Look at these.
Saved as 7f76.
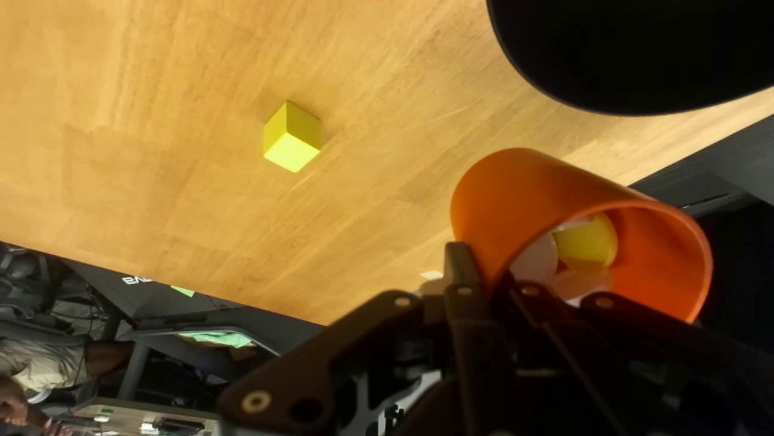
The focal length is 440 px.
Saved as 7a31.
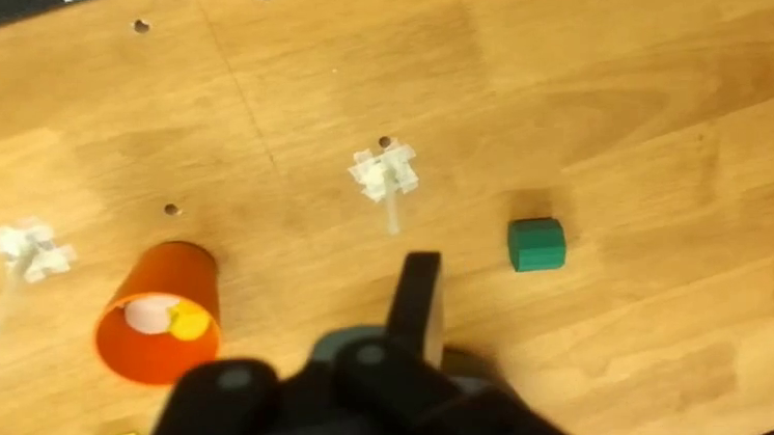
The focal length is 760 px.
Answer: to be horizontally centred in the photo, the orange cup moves right.
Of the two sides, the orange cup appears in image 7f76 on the right.
